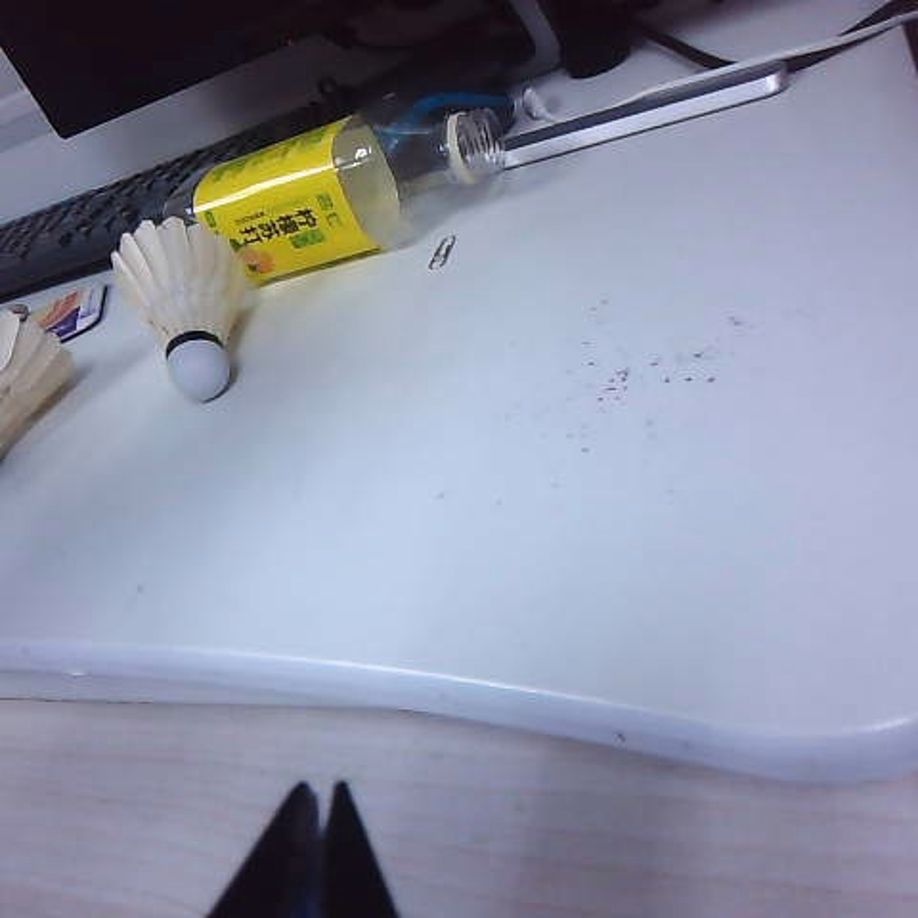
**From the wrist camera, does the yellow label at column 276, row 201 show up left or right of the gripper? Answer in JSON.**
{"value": "left"}

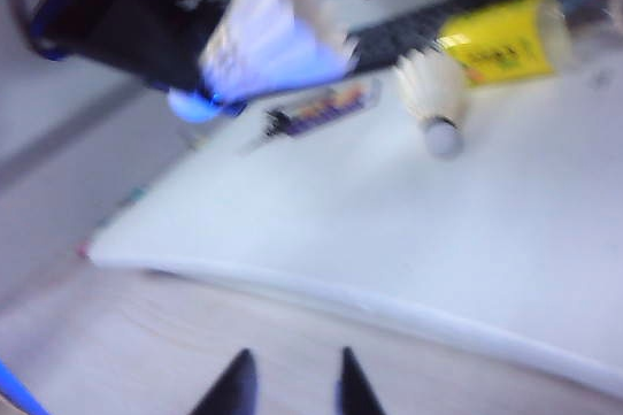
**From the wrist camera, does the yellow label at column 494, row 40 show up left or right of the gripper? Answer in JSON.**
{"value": "right"}

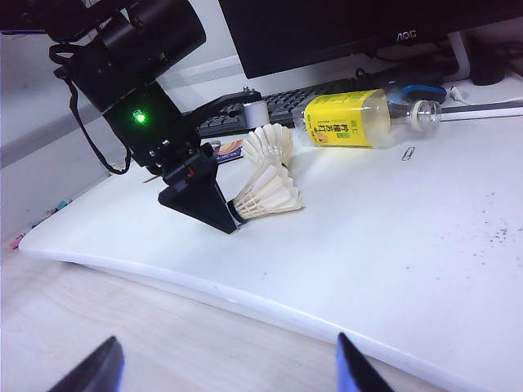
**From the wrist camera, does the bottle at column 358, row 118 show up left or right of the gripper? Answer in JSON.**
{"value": "right"}

